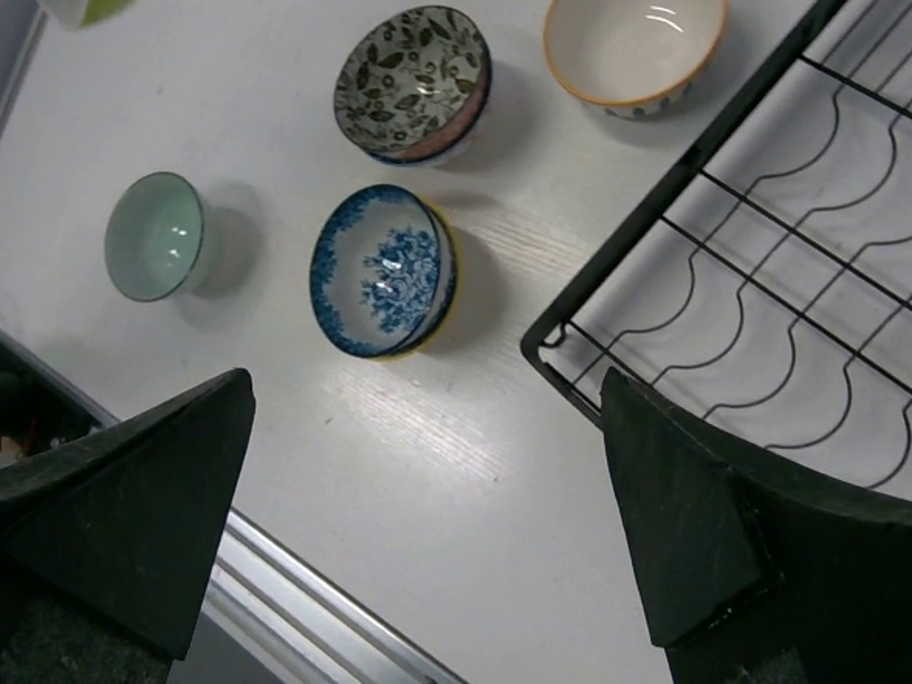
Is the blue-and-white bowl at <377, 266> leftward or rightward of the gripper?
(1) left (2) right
(1)
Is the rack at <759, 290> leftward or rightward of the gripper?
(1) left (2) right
(2)
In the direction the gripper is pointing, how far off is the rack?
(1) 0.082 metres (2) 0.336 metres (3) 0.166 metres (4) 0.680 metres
(3)
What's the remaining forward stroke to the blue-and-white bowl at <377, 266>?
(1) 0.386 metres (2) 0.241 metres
(2)
